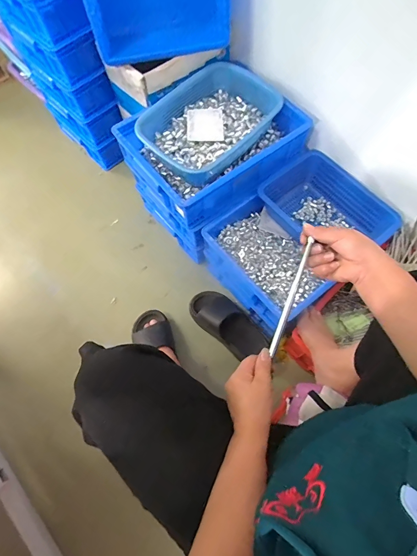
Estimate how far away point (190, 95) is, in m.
0.82
